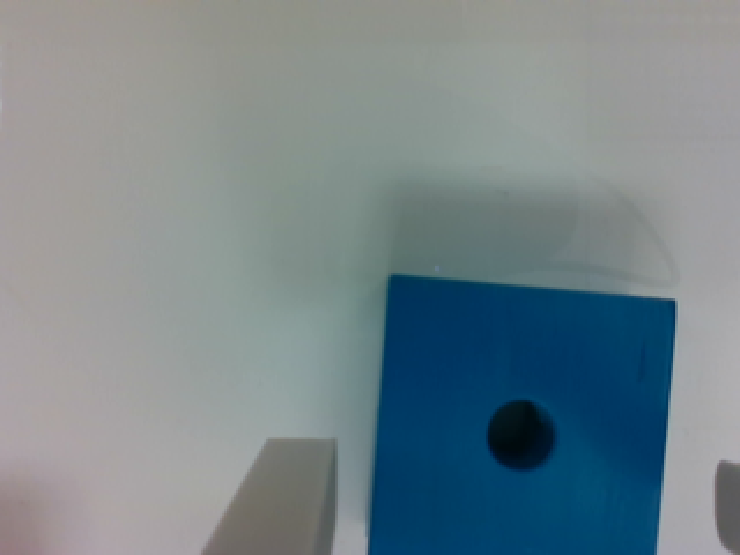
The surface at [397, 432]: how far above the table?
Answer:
Approx. 2.9 centimeters
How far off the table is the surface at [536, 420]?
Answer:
Approx. 1.8 centimeters
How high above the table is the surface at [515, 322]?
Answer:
Approx. 2.9 centimeters
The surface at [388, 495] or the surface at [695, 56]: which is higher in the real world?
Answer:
The surface at [388, 495]
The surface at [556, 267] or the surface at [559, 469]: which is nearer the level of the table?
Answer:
The surface at [556, 267]
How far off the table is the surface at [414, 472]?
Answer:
Approx. 2.9 centimeters
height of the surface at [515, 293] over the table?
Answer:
Approx. 2.9 centimeters
